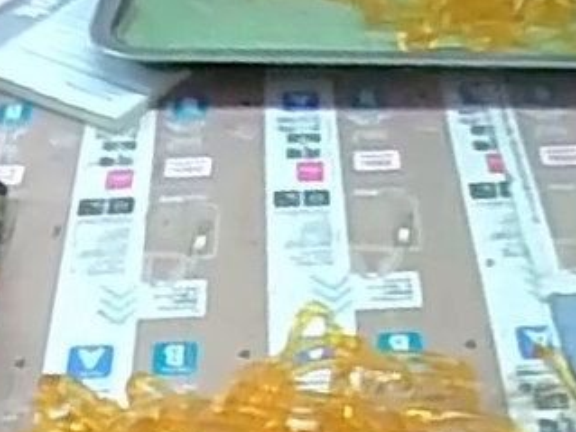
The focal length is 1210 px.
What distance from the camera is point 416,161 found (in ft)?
1.98

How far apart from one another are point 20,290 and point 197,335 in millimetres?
85

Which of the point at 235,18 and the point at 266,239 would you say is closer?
the point at 266,239

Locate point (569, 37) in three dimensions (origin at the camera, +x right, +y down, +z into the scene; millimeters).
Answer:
(155, -98, 675)

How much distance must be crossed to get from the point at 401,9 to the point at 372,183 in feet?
0.48

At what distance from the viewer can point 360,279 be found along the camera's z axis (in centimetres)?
53.8

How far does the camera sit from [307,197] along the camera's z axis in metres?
0.59

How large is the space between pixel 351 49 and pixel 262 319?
0.21 metres

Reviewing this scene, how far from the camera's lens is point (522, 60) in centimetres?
65.7

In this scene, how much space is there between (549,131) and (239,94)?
164 millimetres

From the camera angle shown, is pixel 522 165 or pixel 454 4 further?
pixel 454 4

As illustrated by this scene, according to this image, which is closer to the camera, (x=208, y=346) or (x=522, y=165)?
(x=208, y=346)

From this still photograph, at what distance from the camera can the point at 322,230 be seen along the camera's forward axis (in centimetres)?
56.7

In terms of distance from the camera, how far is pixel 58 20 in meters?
0.70

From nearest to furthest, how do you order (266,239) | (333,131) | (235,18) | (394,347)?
(394,347)
(266,239)
(333,131)
(235,18)

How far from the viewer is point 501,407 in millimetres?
475

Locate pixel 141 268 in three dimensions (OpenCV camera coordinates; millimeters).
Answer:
(-66, 24, 547)

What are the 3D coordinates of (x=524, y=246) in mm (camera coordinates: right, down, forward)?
(108, 14, 551)

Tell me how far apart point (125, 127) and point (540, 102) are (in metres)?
0.22

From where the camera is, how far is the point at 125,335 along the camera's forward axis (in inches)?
20.34

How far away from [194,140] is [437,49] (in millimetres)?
146

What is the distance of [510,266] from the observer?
541 millimetres

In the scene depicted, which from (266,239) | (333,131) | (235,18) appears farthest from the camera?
(235,18)
